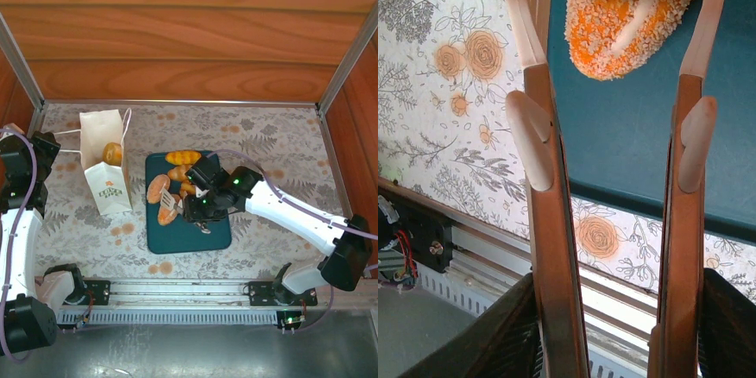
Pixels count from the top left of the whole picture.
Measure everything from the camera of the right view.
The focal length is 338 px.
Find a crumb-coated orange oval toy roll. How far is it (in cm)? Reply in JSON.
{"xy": [629, 11], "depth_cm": 16.8}
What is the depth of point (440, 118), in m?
0.319
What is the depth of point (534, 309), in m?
0.080
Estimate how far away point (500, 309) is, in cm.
6.9
